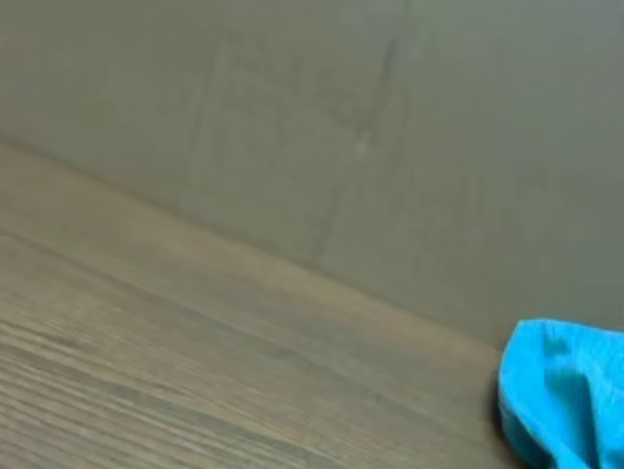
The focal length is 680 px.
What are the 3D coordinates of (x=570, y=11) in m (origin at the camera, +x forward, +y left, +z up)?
(0.533, -0.198, 0.170)

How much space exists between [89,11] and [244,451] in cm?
44.4

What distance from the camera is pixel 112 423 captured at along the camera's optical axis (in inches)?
14.57

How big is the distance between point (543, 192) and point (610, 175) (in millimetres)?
53

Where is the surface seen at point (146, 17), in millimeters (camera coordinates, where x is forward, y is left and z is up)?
(622, 149, 194)

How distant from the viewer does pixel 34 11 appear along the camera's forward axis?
2.130 feet

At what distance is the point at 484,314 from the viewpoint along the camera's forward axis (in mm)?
619

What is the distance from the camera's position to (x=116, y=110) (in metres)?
0.656

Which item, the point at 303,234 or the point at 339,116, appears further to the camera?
the point at 303,234

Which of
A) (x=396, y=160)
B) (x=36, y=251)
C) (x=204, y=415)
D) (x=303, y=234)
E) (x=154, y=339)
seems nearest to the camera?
(x=204, y=415)

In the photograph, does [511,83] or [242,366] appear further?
[511,83]

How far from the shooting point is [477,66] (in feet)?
1.844

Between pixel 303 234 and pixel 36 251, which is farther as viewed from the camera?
pixel 303 234

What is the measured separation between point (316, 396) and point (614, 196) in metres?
0.300

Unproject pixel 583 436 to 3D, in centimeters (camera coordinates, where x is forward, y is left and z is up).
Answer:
(45.8, -18.4, -13.8)

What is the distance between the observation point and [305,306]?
1.900 feet

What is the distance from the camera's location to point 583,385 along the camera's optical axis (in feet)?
1.552

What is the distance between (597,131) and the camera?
552mm

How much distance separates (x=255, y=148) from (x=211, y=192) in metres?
0.064

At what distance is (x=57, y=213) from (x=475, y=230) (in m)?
0.362

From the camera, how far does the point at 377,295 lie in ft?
2.102

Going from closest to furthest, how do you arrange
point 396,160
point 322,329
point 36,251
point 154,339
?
point 154,339 < point 36,251 < point 322,329 < point 396,160

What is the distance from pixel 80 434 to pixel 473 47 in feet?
1.355
